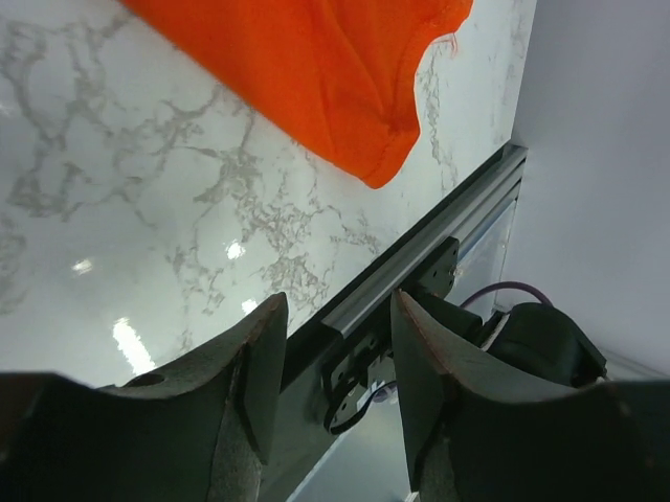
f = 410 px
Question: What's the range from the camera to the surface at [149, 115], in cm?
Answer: Approximately 13.8 cm.

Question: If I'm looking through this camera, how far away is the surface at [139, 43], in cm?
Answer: Its depth is about 12.8 cm.

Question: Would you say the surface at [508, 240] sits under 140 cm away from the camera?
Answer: Yes

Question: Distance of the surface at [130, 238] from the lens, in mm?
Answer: It's about 148 mm away.

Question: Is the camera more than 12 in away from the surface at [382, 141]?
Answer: No

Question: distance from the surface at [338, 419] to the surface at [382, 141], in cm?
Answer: Estimated: 21.7 cm.

